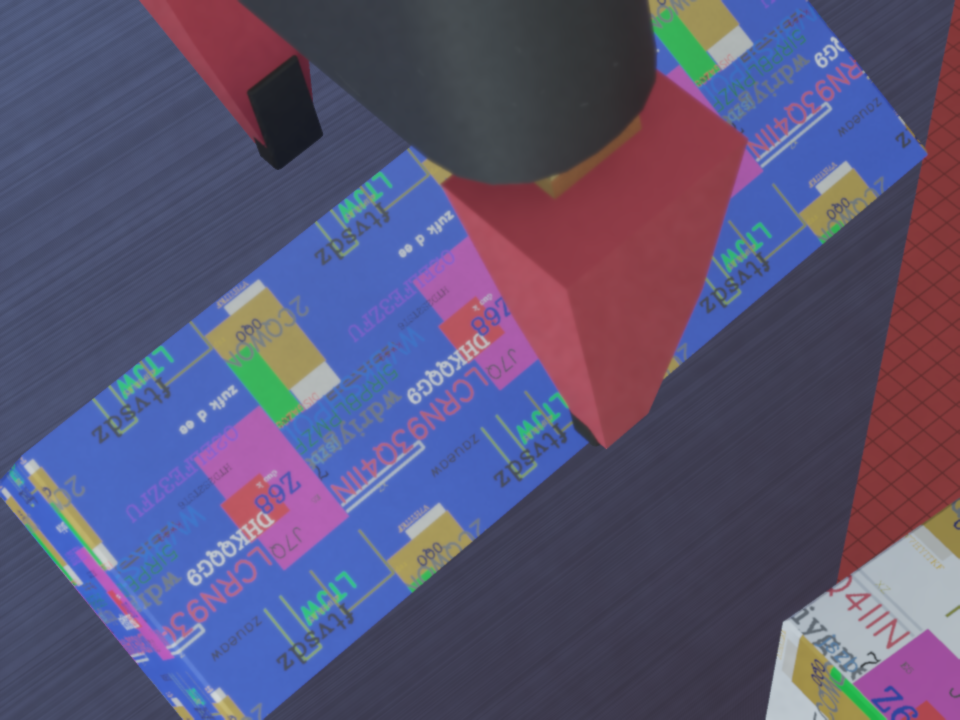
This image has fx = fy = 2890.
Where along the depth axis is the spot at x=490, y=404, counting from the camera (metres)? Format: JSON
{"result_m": 0.576}
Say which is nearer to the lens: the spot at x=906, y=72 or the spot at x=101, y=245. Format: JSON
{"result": "spot at x=101, y=245"}
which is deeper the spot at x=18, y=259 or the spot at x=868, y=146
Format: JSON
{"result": "spot at x=18, y=259"}
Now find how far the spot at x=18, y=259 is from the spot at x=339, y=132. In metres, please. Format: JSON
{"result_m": 0.137}
